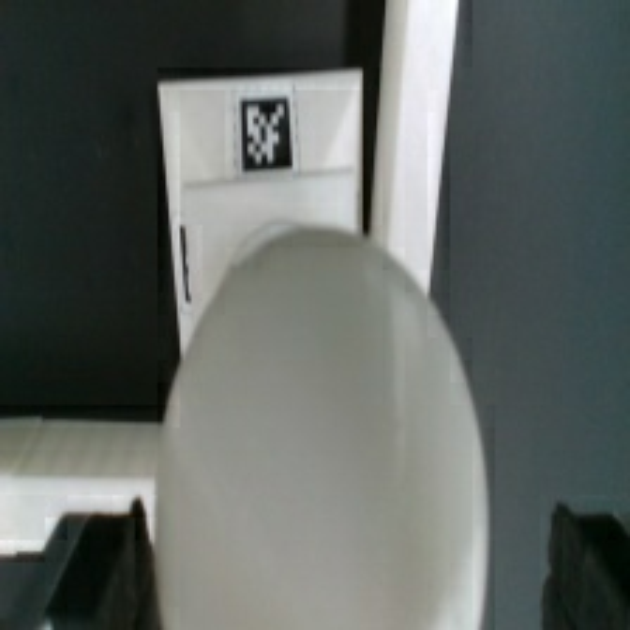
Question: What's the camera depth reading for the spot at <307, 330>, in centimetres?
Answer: 8.0cm

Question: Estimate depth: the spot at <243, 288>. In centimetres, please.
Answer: 8.2cm

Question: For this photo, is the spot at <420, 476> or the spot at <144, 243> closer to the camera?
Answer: the spot at <420, 476>

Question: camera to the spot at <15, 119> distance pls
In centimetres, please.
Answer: 18.6cm

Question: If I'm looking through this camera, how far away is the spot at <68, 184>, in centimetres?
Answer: 19.4cm

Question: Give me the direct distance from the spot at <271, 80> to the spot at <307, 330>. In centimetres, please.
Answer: 12.0cm

